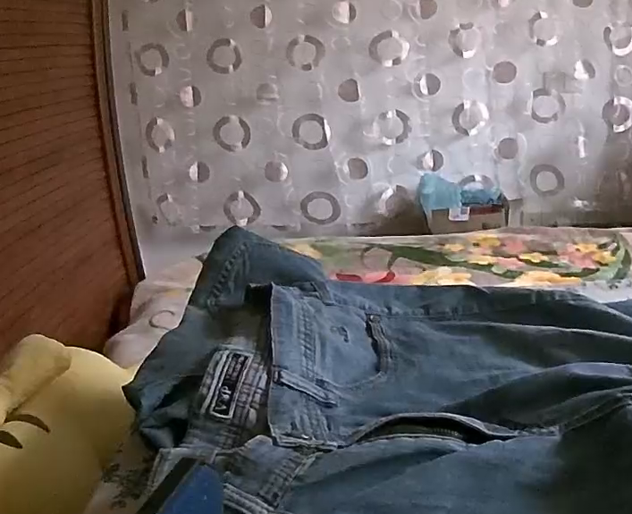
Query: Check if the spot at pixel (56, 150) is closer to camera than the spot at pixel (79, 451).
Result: nope
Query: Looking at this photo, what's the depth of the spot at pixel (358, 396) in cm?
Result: It's roughly 43 centimeters from the lens.
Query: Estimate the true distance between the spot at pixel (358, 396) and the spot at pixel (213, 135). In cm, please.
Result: The distance is about 206 centimeters.
